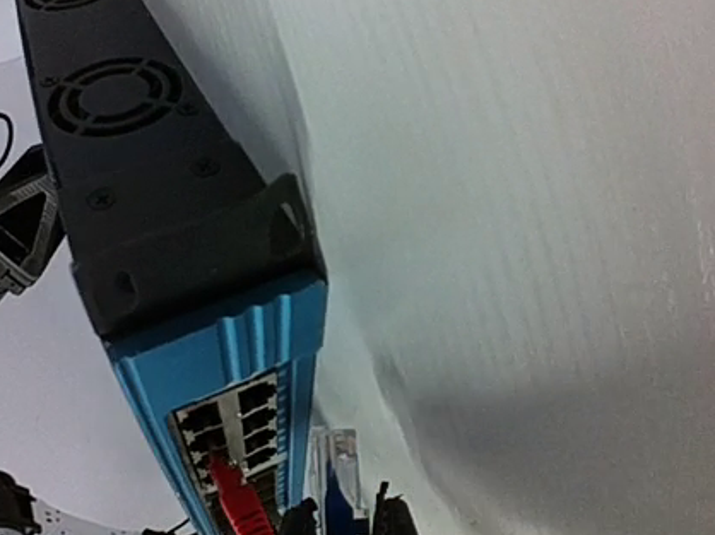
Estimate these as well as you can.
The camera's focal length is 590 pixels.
distance from camera to the spot at (x=65, y=518)? Report lengths in inches. Answer: Approximately 24.3in
Give the depth of the spot at (x=664, y=82) relative to the camera. Report lengths in inches. Answer: Approximately 1.5in
Where in the image can you see the red plug? Write "None" for anything that's not in the picture. Answer: (x=240, y=506)
